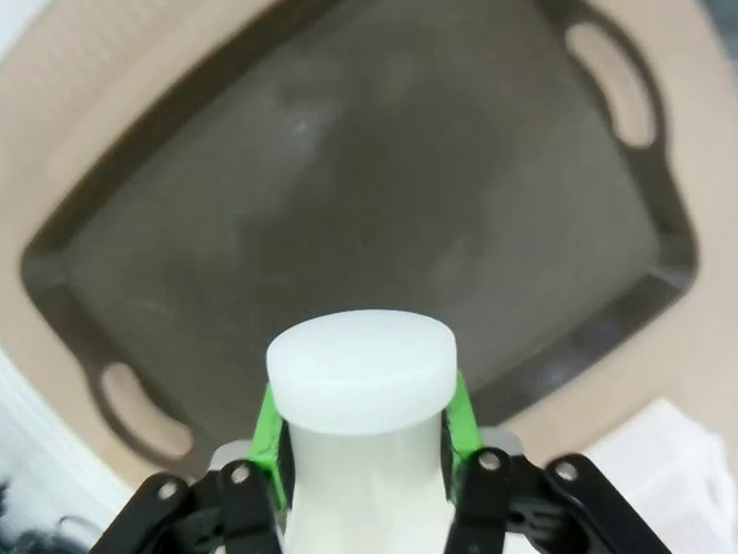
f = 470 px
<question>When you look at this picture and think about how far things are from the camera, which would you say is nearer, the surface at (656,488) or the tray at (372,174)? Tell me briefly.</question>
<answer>The tray at (372,174) is nearer.</answer>
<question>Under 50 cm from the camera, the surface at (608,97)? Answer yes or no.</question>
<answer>Yes</answer>
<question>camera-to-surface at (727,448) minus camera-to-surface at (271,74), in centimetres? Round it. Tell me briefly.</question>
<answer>The gap is 11 cm.</answer>
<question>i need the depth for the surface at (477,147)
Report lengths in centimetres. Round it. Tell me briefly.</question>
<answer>Looks like 26 cm.</answer>
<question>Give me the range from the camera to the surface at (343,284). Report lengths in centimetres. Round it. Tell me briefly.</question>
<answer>29 cm.</answer>
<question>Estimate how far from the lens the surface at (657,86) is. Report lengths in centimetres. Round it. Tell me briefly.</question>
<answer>Roughly 22 cm from the viewpoint.</answer>
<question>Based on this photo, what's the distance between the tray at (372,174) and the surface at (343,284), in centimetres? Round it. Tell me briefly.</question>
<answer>Around 7 cm, point to point.</answer>
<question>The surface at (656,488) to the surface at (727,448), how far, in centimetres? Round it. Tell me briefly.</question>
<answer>9 cm or so.</answer>
